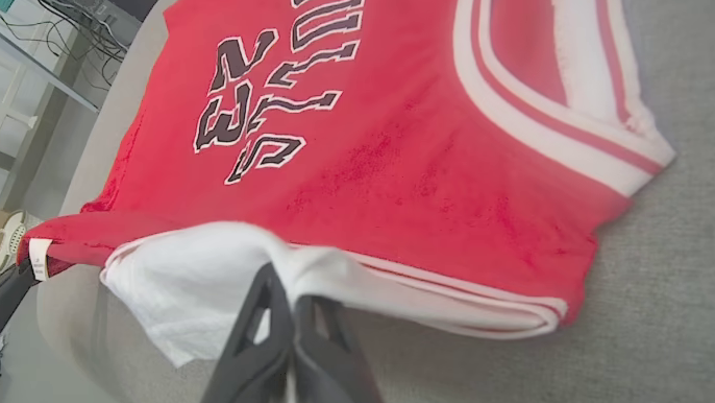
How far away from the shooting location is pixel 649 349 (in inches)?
5.49

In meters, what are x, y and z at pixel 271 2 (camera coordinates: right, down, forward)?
(-0.058, -0.136, 0.343)

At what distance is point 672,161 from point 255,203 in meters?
0.175

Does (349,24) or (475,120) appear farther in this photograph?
(349,24)

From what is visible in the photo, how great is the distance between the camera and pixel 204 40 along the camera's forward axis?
398 millimetres

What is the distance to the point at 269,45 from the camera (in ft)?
1.054

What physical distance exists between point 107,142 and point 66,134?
1385 mm

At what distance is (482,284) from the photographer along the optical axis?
16.5 centimetres

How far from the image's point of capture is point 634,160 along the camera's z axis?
0.155 metres

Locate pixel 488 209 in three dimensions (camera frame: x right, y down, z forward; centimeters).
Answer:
(4.3, 0.2, 17.9)

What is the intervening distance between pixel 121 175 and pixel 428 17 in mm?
288

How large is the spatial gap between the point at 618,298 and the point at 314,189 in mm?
128

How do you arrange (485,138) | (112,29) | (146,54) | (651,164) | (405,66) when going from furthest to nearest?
(112,29) → (146,54) → (405,66) → (485,138) → (651,164)

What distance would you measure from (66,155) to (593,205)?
1.765 metres

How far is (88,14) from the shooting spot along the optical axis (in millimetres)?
1271

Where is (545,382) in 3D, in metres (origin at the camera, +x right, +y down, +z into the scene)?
(0.052, 0.050, 0.152)

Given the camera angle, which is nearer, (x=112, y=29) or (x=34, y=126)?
(x=112, y=29)

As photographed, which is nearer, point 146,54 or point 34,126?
point 146,54

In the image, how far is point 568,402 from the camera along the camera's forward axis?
0.147 m

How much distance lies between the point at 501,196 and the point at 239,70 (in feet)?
0.720

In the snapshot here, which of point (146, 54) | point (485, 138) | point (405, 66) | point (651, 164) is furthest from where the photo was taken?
point (146, 54)

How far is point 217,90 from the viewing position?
0.347m

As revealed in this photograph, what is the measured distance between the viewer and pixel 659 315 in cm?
14.0
